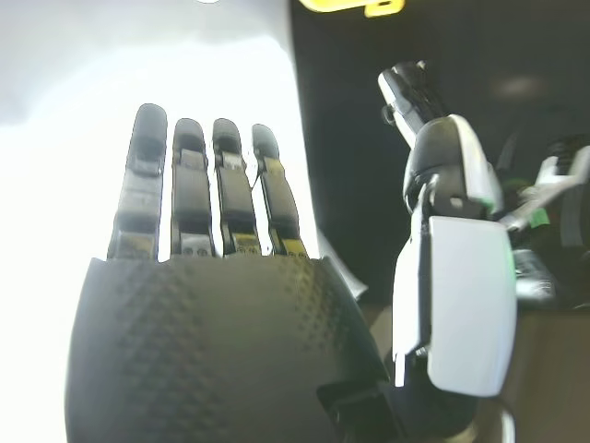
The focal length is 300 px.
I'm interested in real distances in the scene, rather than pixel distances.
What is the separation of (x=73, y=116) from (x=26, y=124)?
4.0cm

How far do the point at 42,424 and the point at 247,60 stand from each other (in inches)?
19.91

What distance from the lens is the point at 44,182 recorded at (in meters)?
0.272

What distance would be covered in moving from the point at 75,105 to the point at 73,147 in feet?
0.132

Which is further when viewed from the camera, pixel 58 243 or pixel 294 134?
pixel 294 134

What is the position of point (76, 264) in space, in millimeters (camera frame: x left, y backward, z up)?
(234, -304, -28)

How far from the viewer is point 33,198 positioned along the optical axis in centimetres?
26.9

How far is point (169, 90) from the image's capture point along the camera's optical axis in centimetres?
33.2

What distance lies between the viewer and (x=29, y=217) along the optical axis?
0.269m

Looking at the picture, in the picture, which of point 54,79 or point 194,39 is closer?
point 54,79

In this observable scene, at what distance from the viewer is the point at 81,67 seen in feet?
0.898

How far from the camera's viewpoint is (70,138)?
28.0cm

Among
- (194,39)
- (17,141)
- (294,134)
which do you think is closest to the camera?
(17,141)

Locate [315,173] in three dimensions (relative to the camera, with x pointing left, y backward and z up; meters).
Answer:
(-0.035, -0.538, 0.116)

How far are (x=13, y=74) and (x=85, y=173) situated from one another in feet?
0.330

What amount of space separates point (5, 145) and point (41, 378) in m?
0.243

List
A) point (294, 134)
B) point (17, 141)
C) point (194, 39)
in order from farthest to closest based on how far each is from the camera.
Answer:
point (294, 134) > point (194, 39) > point (17, 141)

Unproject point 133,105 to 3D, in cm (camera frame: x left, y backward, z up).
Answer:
(17.7, -31.1, 14.3)

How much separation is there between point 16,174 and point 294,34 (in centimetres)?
39.1

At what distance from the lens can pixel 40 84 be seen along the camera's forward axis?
254mm

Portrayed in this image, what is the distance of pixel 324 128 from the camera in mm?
508

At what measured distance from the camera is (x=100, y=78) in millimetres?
286

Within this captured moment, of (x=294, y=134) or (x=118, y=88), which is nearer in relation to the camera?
(x=118, y=88)
